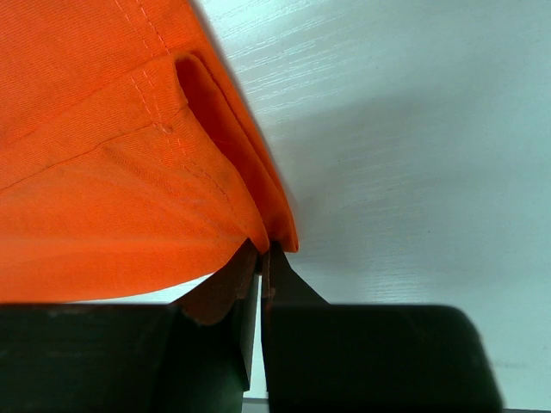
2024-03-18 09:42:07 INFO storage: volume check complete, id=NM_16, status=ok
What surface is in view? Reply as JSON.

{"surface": "pale, smooth, slightly shiny surface with faint grain"}

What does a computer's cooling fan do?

It moves air over hot parts to keep them from overheating.

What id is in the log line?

The id in the log line is NM_16.

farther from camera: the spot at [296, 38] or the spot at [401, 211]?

The spot at [401, 211].

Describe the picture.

A dark gripper pinches the corner of a stitched orange cloth over a pale, slightly shiny surface.

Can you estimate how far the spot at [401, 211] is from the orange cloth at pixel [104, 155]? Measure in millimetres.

117 mm.

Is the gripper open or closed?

The gripper is closed, with its tips pinched together.

